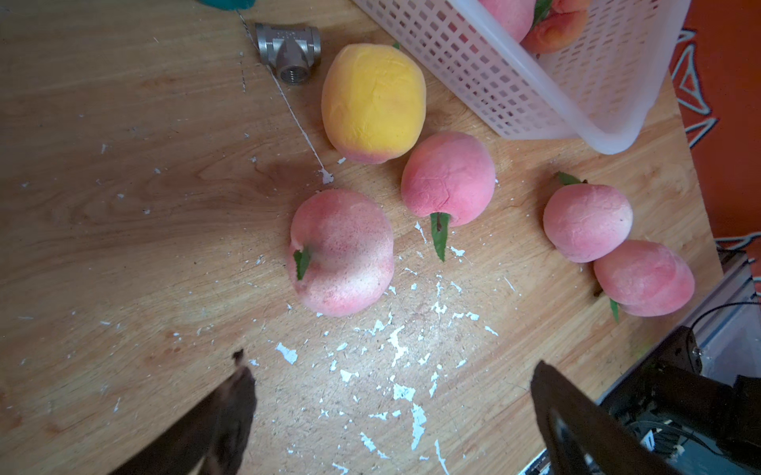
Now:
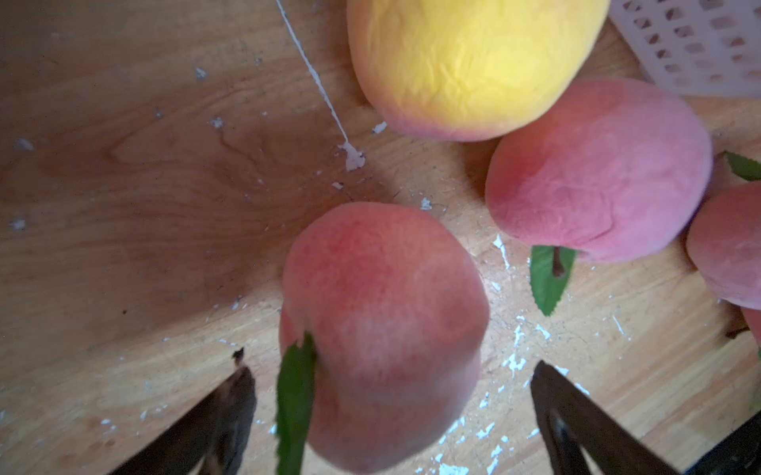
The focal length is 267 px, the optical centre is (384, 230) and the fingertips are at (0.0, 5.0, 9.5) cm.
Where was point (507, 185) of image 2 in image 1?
[406, 184]
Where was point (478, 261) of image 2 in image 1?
[406, 237]
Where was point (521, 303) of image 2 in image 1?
[438, 265]
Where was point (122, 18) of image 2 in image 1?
[211, 111]
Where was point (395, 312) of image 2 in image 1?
[342, 218]
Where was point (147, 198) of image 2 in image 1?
[214, 198]
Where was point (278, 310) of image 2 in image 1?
[283, 264]
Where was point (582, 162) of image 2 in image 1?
[431, 167]
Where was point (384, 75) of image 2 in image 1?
[337, 132]
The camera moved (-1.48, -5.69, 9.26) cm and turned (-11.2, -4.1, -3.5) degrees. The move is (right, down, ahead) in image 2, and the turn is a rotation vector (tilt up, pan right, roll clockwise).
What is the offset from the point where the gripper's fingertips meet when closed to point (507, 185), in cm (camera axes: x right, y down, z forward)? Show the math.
In image 1: (406, 184)
Lens distortion: small
Corrected for the turn = (406, 184) rotated by (11.2, 4.1, 3.5) degrees = (432, 129)
Parallax in x = 432 - 507 = -75 px
Pixels from centre = 432 - 384 = 48 px
Depth = (focal length * move right - pixels from centre * move ahead) / parallax = (267 * (-1.48) - 48 * 9.26) / (-75) = (-395.16 - 444.48) / (-75) = -839.64 / (-75) = 11.2 cm
Right of the camera = (x - centre x) * depth / focal length = (507 - 384) * 11.2 / 267 = 5.2 cm
Down from the camera = (y - centre y) * depth / focal length = (185 - 230) * 11.2 / 267 = -1.9 cm
Offset = (right, down, depth) - fingertips = (5.2, -1.9, 11.2) - (0.0, 5.0, 9.5) = (5.2, -6.9, 1.7) cm
Between the fingers? no
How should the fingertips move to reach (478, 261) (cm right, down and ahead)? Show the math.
In image 1: (406, 237)
Lens distortion: small
Corrected for the turn = (406, 237) rotated by (11.2, 4.1, 3.5) degrees = (427, 186)
Parallax in y = 186 - 261 = -75 px
Pixels from centre = 186 - 230 = -44 px
Depth = (focal length * move down - pixels from centre * move ahead) / parallax = (267 * (-5.69) - (-44) * 9.26) / (-75) = (-1519.23 - (-407.44)) / (-75) = -1111.79 / (-75) = 14.8 cm
Right of the camera = (x - centre x) * depth / focal length = (478 - 384) * 14.8 / 267 = 5.2 cm
Down from the camera = (y - centre y) * depth / focal length = (261 - 230) * 14.8 / 267 = 1.7 cm
Offset = (right, down, depth) - fingertips = (5.2, 1.7, 14.8) - (0.0, 5.0, 9.5) = (5.2, -3.3, 5.3) cm
Between the fingers? no
